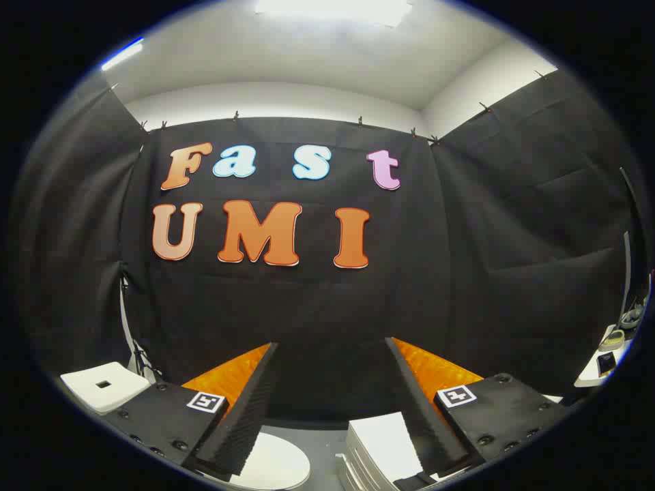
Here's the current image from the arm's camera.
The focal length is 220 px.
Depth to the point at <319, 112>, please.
205 centimetres.
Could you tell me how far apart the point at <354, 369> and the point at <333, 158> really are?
133 centimetres.
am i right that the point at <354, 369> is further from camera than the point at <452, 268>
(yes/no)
No.
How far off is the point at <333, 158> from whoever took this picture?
122 centimetres.
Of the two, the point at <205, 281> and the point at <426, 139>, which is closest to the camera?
The point at <205, 281>.
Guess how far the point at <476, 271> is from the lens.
97 centimetres.
